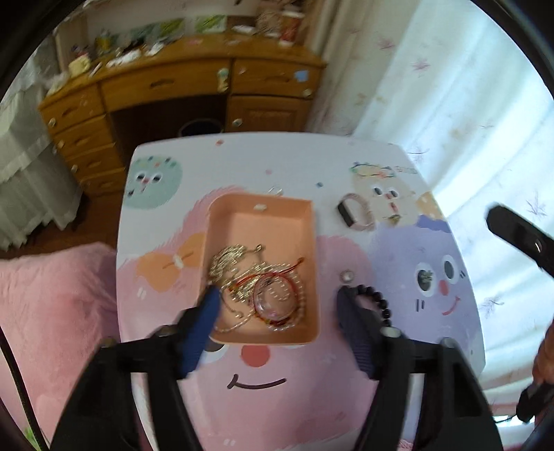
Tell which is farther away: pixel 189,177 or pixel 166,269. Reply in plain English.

When pixel 189,177 and pixel 166,269 are compared by camera distance, the farther is pixel 189,177.

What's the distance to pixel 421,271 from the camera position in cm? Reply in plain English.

The camera's distance to pixel 421,271 comes out to 32 centimetres.

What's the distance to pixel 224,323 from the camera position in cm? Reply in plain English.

Looking through the camera, pixel 224,323 is about 23 centimetres away.

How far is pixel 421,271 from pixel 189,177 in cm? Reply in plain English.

Pixel 189,177 lies at a distance from pixel 421,271 of about 44 centimetres.

